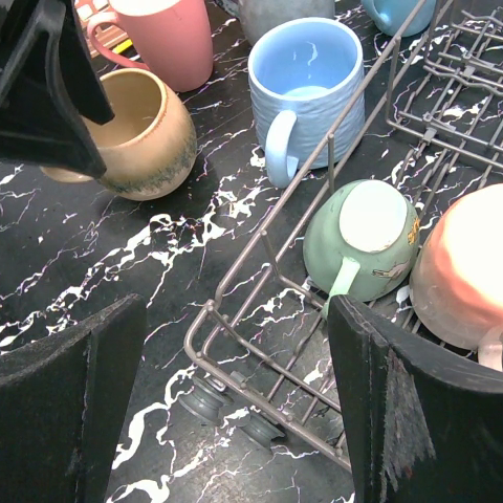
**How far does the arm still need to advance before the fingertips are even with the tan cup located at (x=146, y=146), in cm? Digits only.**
18.8

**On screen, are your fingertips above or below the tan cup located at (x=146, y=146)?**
Below

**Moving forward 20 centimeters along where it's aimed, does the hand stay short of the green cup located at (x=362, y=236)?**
No

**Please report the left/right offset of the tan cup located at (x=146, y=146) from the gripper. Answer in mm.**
77 left

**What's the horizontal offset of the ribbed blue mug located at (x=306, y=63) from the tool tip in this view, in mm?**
55 right

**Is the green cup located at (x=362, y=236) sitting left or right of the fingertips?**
right

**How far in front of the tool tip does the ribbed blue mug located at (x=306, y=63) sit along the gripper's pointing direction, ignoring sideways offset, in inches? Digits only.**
11.2

